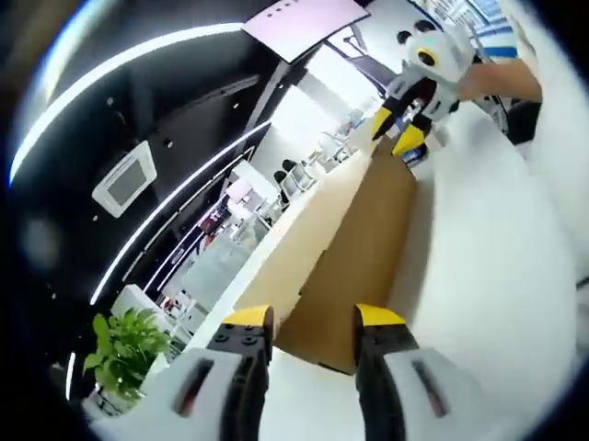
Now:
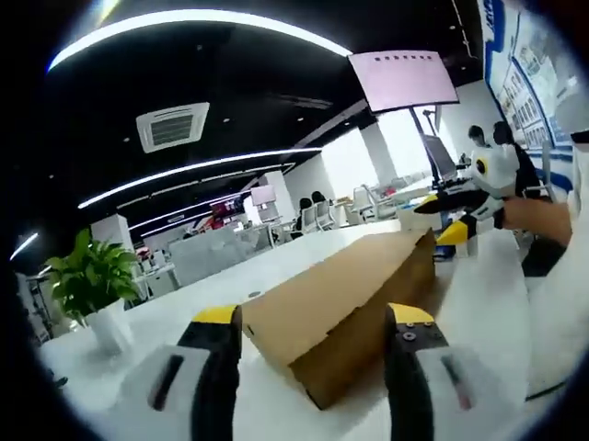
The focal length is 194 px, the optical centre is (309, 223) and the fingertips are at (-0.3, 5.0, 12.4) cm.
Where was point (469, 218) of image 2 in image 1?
[422, 118]
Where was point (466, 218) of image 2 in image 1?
[418, 119]
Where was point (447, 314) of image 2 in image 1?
[443, 214]
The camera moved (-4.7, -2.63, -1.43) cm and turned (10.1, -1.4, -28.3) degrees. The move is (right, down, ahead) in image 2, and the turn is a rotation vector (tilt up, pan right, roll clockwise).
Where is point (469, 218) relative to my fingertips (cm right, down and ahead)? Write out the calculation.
Same point in image 1: (422, 118)
Lens distortion: too large to triangulate
Estimated depth ≈ 20.5 cm
Right of the camera ≈ 22.9 cm
Down from the camera ≈ -0.7 cm
From the fingertips = (right, down, depth) - fingertips = (22.9, -0.7, 20.5) - (-0.3, 5.0, 12.4) = (23.2, -5.7, 8.1) cm
Between the fingers? no
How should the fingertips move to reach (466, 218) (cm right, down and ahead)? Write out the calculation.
Same point in image 1: (418, 119)
Lens distortion: too large to triangulate
Estimated depth ≈ 20.8 cm
Right of the camera ≈ 22.3 cm
Down from the camera ≈ -0.7 cm
From the fingertips = (right, down, depth) - fingertips = (22.3, -0.7, 20.8) - (-0.3, 5.0, 12.4) = (22.6, -5.7, 8.4) cm
Between the fingers? no
